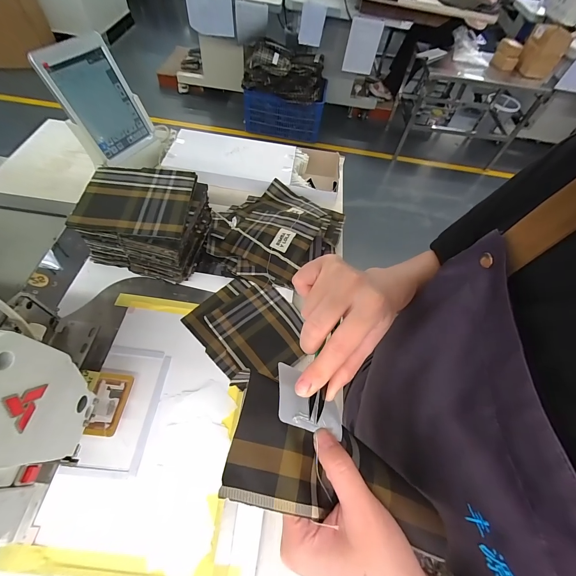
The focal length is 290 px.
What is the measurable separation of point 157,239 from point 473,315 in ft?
1.382

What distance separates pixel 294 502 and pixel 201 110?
2.734m

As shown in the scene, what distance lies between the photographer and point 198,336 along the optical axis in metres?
0.489

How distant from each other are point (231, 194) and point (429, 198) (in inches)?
73.22

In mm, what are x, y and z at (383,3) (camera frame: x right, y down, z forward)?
(583, -1738, 1770)

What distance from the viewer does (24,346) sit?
233 mm

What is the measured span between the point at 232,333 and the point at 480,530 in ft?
1.268

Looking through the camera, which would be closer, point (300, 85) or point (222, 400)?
point (222, 400)

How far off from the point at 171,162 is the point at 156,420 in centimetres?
55.6

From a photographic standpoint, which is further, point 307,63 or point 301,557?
point 307,63

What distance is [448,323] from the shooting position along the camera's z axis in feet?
0.828

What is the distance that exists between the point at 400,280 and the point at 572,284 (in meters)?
0.122

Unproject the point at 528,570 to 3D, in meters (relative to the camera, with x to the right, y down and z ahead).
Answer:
(0.135, 0.159, 0.163)

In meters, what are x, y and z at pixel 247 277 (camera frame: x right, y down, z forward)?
(-0.078, -0.021, 0.556)

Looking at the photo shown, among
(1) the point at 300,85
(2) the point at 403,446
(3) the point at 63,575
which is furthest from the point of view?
(1) the point at 300,85

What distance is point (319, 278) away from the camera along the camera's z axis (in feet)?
0.755

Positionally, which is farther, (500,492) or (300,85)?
(300,85)

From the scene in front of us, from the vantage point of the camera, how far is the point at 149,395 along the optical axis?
43.4cm

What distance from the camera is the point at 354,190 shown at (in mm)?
1962

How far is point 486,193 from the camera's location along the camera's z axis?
224.2 centimetres

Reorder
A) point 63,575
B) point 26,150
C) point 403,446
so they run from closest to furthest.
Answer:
1. point 403,446
2. point 63,575
3. point 26,150

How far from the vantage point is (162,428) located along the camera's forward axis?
0.412m

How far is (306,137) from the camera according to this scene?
2221 millimetres
